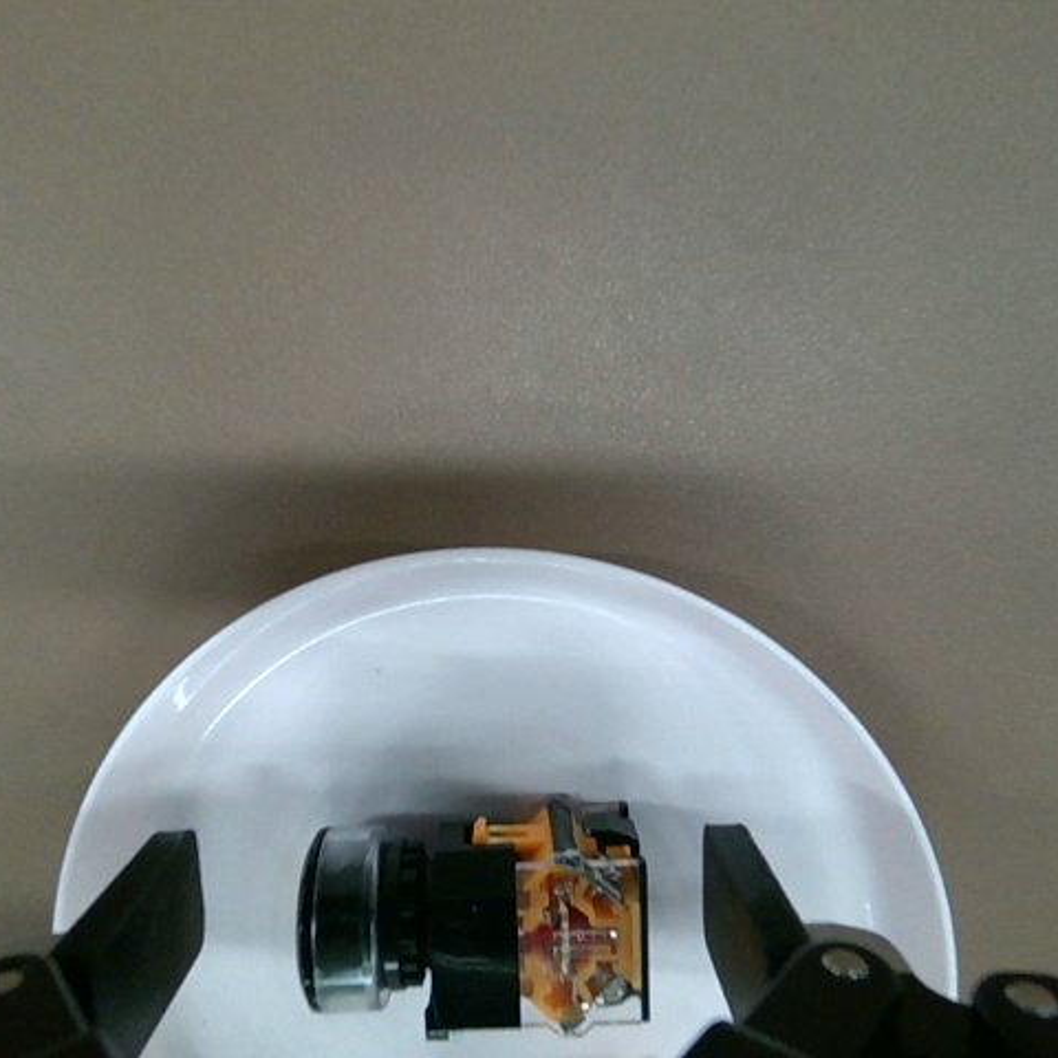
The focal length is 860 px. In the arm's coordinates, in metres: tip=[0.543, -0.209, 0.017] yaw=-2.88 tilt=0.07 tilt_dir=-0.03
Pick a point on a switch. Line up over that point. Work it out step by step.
Switch: pixel (470, 918)
Spot straight below the gripper: (464, 792)
Offset right in the picture ≈ 0.003 m
Offset up in the picture ≈ -0.015 m
Picture right, in the arm's axes = (cos(yaw), sin(yaw)) = (cos(-2.88), sin(-2.88)) = (-0.966, -0.259)
Picture up, in the arm's axes = (-sin(yaw), cos(yaw)) = (0.259, -0.966)
Move = offset right · picture right + offset up · picture up = 0.003 · (-0.966, -0.259) + (-0.015) · (0.259, -0.966) = (-0.007, 0.014) m
New position = tip + move = (0.543, -0.209) + (-0.007, 0.014) = (0.536, -0.195) m
Length of the move = √((-0.007)² + 0.014²) = 0.016 m
Lined up before the move (within 0.02 m)? 0.016 < 0.02, so yes
